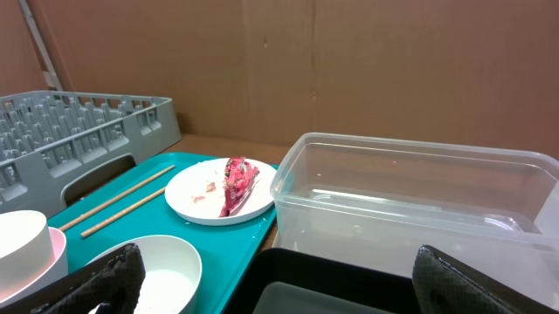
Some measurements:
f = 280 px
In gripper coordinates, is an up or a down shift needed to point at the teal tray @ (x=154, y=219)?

Down

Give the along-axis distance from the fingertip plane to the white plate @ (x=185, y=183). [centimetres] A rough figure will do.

Around 34 centimetres

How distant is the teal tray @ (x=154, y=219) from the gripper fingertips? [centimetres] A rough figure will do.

Around 37 centimetres

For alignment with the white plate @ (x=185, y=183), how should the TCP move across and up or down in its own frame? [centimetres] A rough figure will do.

16 centimetres left / 17 centimetres down

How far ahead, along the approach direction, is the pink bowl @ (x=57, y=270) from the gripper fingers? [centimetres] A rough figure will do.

Around 14 centimetres

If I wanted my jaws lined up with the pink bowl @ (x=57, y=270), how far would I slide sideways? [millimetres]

223 millimetres left

